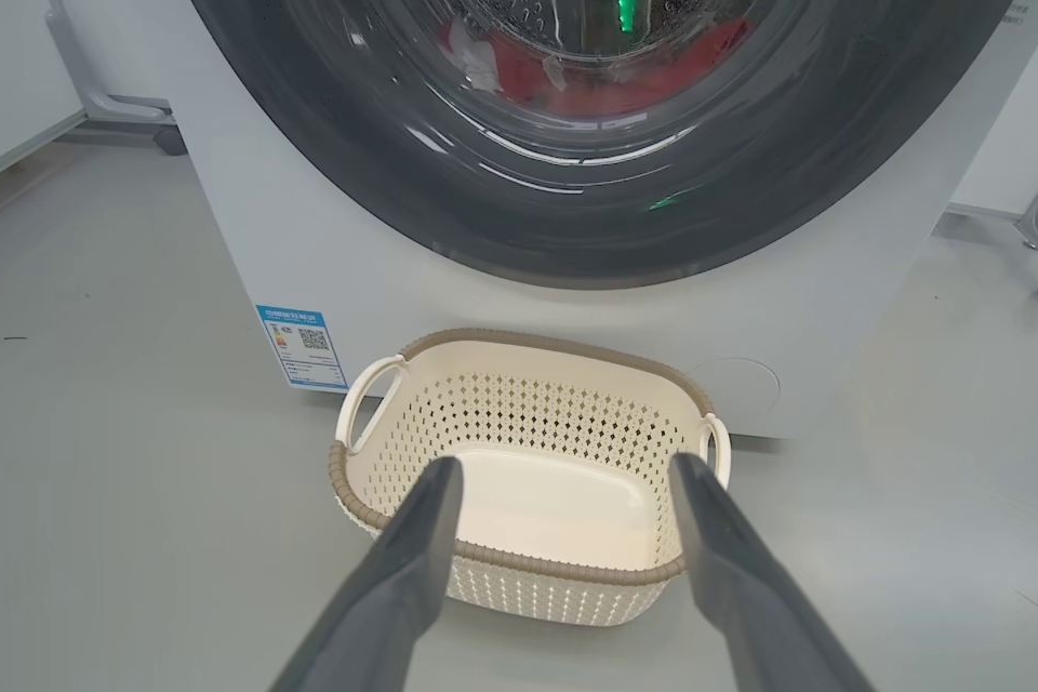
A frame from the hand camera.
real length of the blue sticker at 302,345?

Measured end to end, the blue sticker at 302,345 is approximately 85 millimeters.

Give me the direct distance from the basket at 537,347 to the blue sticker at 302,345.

The estimated distance from the blue sticker at 302,345 to the basket at 537,347 is 214 millimeters.

